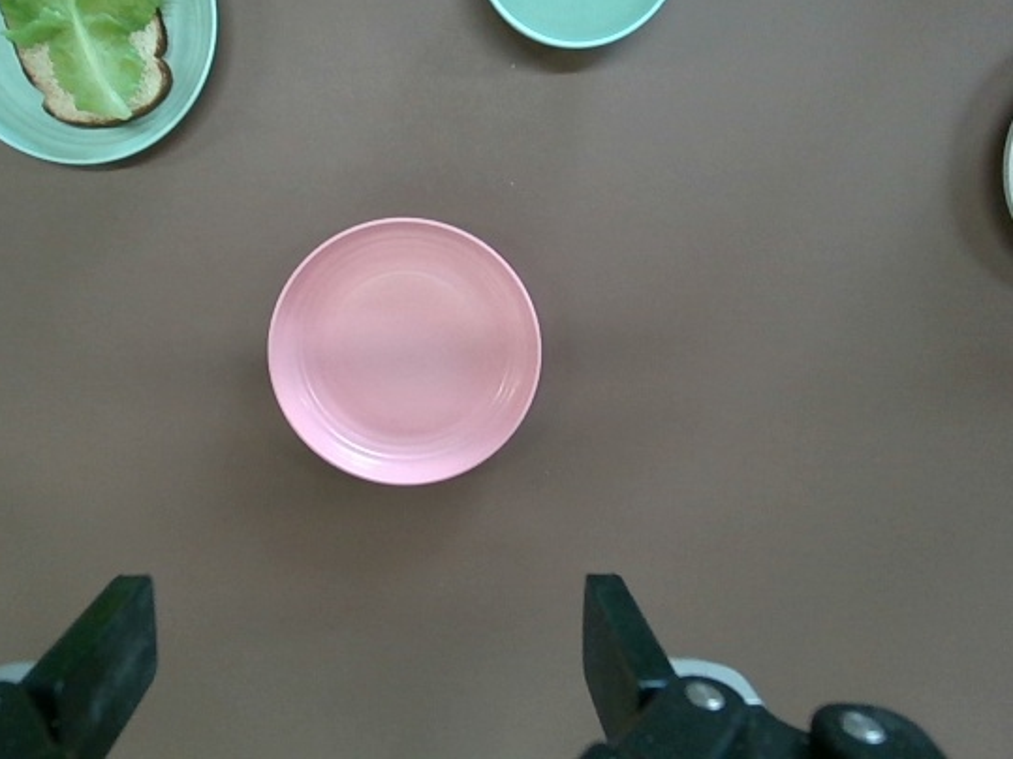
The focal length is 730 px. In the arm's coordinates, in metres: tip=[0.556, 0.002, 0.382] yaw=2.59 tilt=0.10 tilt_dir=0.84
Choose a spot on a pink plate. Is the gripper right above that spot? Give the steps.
Pink plate: pixel (405, 337)
Going straight down, the gripper lands at: (413, 302)
Error right in the picture: about -0.007 m
Error up in the picture: about -0.027 m
Picture right, in the arm's axes = (cos(yaw), sin(yaw)) = (cos(2.59), sin(2.59)) = (-0.852, 0.524)
Picture up, in the arm's axes = (-sin(yaw), cos(yaw)) = (-0.524, -0.852)
Move = error right * picture right + error up * picture up = -0.007 * (-0.852, 0.524) + (-0.027) * (-0.524, -0.852) = (0.020, 0.019) m
Target = tip + move = (0.556, 0.002) + (0.020, 0.019) = (0.576, 0.021) m
Length of the move = sqrt(0.020^2 + 0.019^2) = 0.028 m
Lined up (within 0.02 m)? 0.028 >= 0.02, so no
